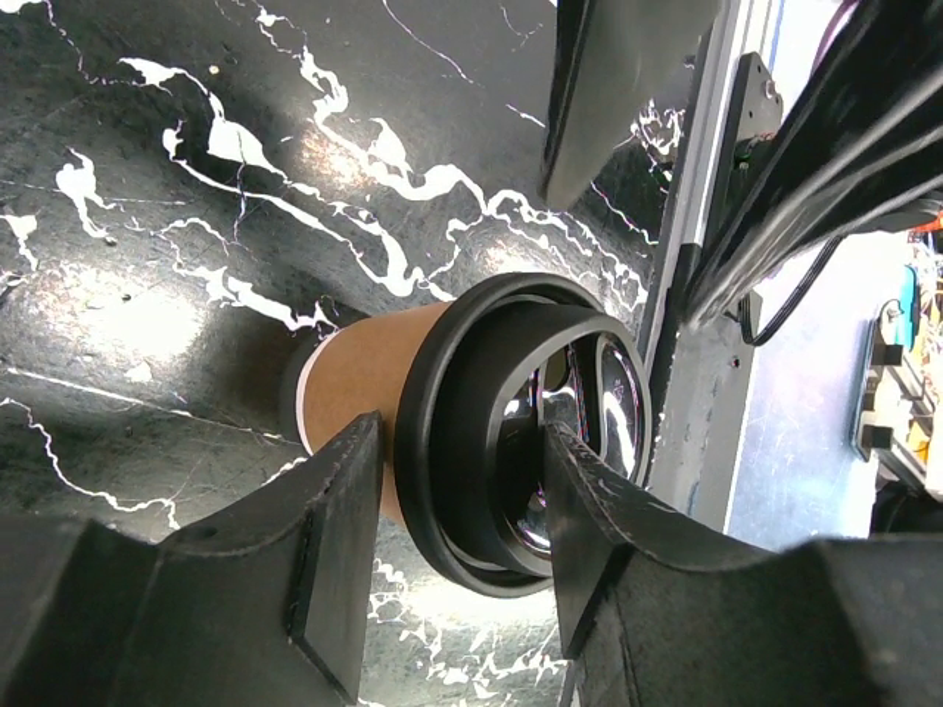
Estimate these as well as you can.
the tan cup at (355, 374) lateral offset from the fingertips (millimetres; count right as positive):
-32
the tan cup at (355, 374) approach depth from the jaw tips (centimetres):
2.1
